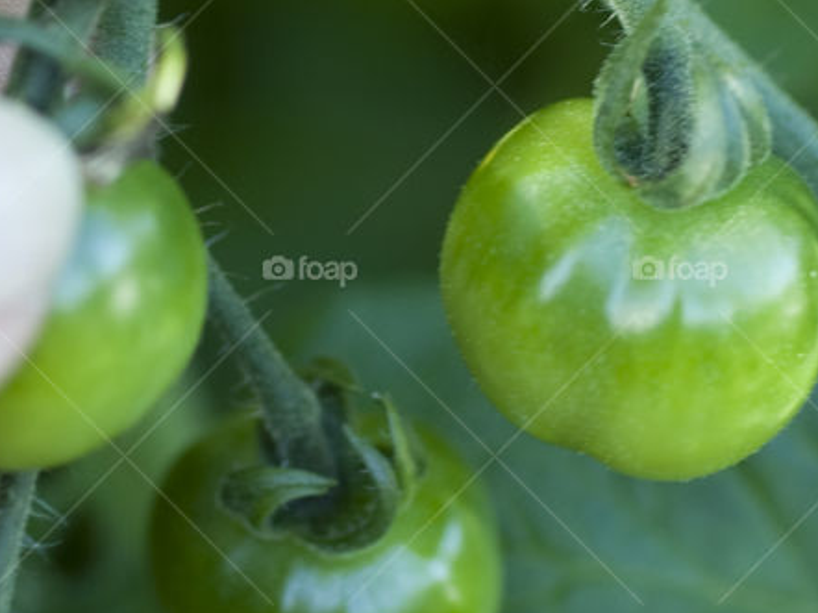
For a 1 cm opening, is the green tomato at (637, 302) narrow enough? True or false?
False.

What is the depth value of the green tomato at (637, 302)? Answer in a sentence.
I'd estimate 22.0 cm.

